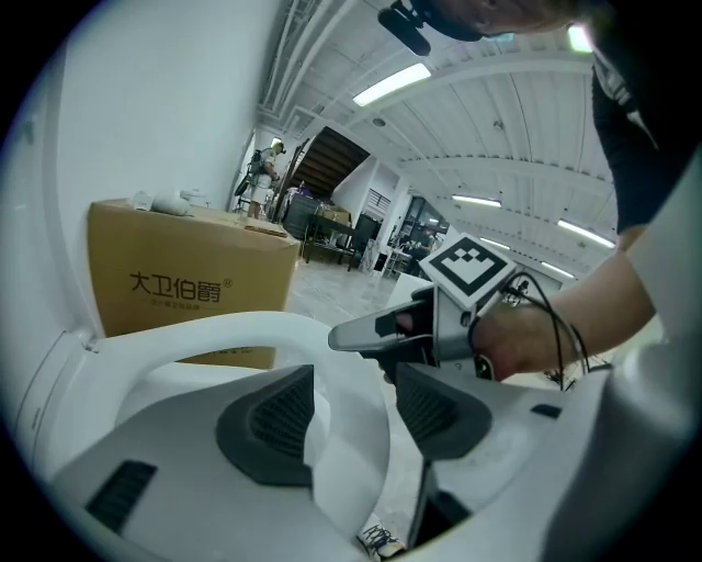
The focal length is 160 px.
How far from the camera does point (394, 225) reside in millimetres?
4025

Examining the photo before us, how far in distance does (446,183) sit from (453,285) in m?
4.538

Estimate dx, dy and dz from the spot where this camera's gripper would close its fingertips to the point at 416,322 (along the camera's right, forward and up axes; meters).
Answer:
(0.046, 0.028, 0.017)

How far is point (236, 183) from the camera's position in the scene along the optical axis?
301.4 cm

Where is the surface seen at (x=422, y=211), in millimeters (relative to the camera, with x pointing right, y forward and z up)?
(2115, 4686, 2165)

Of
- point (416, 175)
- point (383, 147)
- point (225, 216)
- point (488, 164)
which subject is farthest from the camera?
point (416, 175)

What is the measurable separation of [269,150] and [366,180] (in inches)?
86.57

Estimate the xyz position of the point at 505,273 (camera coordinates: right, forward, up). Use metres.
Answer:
(0.121, 0.106, 0.006)

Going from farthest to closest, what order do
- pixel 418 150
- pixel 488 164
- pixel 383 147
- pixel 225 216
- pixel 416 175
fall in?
pixel 416 175 > pixel 383 147 > pixel 418 150 > pixel 488 164 > pixel 225 216

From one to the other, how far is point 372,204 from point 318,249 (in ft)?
6.593

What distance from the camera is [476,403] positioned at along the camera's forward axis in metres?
0.042

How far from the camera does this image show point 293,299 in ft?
4.993

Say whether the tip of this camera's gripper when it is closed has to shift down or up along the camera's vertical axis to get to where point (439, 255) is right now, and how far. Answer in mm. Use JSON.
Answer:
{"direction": "up", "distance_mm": 78}

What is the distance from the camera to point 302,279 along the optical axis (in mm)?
2088

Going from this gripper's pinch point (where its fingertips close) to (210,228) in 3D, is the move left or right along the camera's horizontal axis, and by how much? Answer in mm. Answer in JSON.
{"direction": "left", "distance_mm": 452}

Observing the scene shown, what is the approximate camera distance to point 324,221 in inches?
111.23

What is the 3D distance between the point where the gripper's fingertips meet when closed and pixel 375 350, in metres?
0.044

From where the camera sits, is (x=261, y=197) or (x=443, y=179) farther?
(x=443, y=179)

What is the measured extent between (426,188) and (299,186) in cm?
339.0

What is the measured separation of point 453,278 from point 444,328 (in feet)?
0.140

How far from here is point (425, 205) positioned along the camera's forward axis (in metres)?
4.651

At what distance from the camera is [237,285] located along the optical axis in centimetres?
51.2

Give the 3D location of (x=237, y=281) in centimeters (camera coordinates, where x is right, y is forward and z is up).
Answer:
(-40.6, 50.7, -0.1)

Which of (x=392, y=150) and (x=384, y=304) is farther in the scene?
(x=392, y=150)

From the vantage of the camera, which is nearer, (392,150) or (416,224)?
(392,150)

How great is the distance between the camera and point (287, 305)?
1.374 metres

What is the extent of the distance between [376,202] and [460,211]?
2663mm
